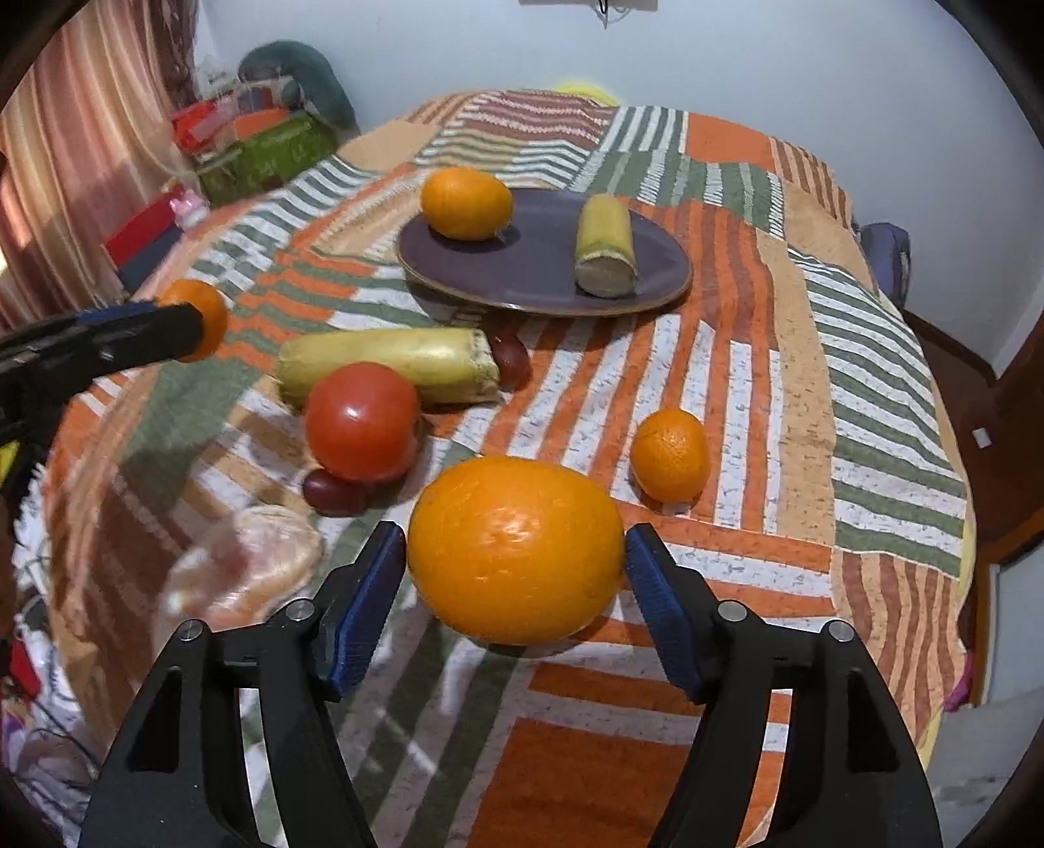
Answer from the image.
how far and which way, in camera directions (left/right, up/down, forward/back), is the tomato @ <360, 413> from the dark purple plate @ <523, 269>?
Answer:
Left 61 millimetres, then down 95 millimetres, then back 101 millimetres.
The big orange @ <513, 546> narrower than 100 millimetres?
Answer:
Yes.
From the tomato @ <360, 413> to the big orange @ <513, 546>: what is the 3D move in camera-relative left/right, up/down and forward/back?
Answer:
Right 54 millimetres, then down 34 millimetres, then back 43 millimetres.
